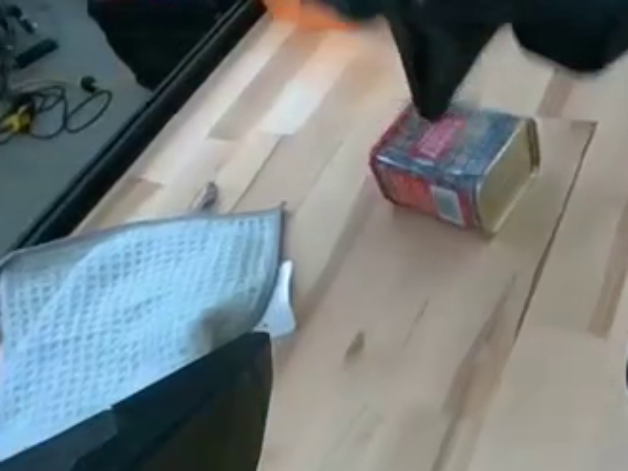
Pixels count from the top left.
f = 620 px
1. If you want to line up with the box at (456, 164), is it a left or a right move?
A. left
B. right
B. right
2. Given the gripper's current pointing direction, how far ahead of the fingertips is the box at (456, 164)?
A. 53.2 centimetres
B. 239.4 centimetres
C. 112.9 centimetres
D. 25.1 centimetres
D. 25.1 centimetres
